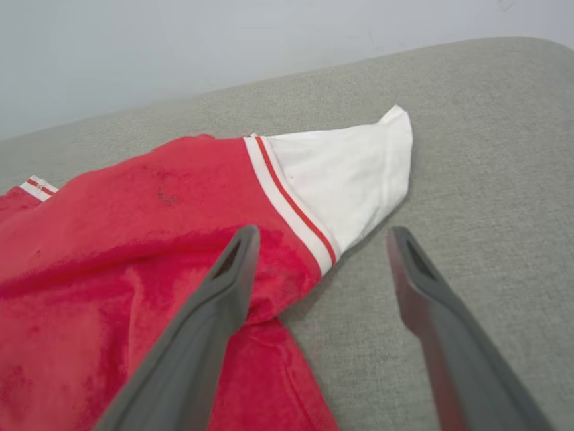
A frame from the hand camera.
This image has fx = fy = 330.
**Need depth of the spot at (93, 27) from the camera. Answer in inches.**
approximately 19.4 in

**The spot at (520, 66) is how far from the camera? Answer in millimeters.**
approximately 292 mm

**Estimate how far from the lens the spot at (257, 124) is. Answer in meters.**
approximately 0.307 m

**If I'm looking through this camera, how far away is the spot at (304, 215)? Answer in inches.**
approximately 7.5 in

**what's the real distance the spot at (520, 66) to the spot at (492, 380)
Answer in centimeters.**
approximately 35.2 cm

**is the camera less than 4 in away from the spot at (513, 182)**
nope

